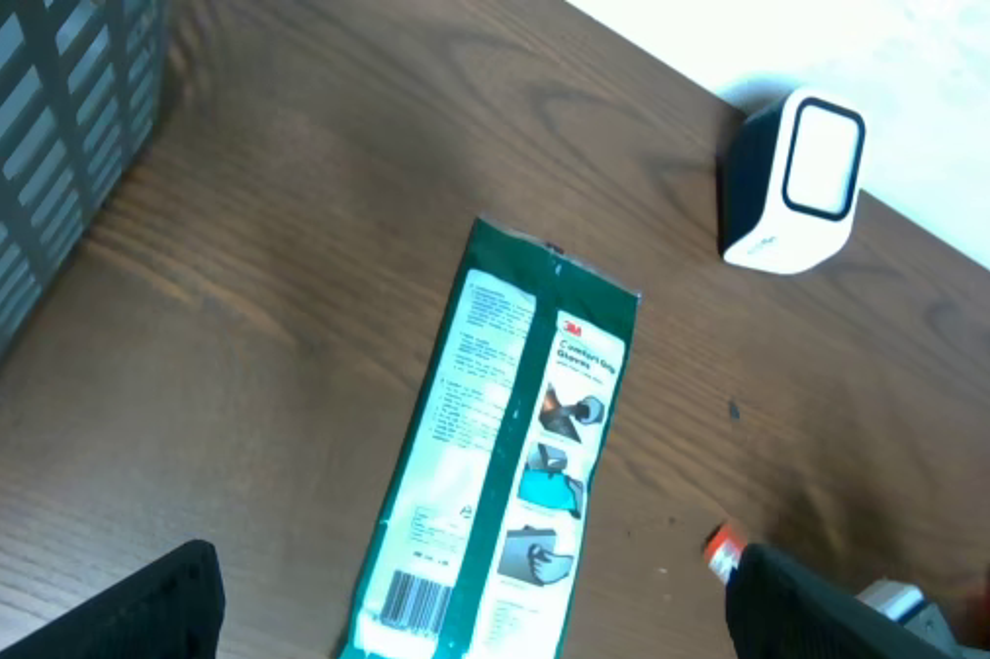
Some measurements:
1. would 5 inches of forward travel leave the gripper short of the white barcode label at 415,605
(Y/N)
Y.
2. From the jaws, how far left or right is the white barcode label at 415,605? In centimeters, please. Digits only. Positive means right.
-3.2
